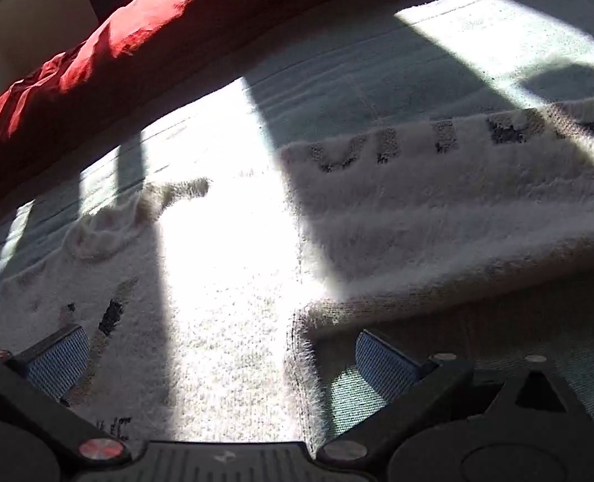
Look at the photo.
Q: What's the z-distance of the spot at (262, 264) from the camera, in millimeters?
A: 301 mm
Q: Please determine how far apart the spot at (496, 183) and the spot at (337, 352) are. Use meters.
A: 0.157 m
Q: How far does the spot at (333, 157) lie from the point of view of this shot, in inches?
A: 13.4 in
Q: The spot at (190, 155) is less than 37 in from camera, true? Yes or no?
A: yes
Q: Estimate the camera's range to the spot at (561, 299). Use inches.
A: 8.3 in
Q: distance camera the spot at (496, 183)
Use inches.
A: 10.4 in
